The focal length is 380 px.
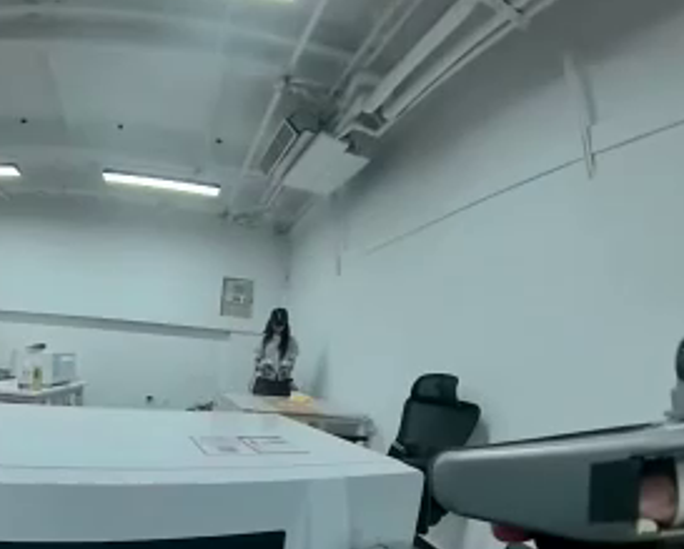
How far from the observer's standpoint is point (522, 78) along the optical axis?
2.191m

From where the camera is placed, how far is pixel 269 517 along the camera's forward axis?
0.692 ft

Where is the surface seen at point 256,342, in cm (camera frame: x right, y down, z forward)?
(-120.6, 94.4, 529.0)

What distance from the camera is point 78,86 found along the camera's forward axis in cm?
294.8

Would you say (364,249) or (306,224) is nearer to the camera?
(364,249)

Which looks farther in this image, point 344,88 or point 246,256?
point 246,256

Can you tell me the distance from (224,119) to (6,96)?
7.033 feet

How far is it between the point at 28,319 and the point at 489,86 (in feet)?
17.688

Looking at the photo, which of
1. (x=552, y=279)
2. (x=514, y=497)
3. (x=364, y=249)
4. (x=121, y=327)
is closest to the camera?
(x=514, y=497)

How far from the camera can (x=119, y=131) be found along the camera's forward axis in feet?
12.005

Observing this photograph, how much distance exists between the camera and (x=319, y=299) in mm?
4367

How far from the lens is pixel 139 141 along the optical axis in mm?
3877

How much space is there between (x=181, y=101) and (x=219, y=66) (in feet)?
2.005

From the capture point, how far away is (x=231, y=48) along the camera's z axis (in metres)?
2.724

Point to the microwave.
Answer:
(91, 532)

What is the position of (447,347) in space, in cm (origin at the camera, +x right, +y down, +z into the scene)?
(68.0, 44.1, 242.8)

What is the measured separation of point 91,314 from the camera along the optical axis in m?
4.266

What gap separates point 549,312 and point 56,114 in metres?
4.441
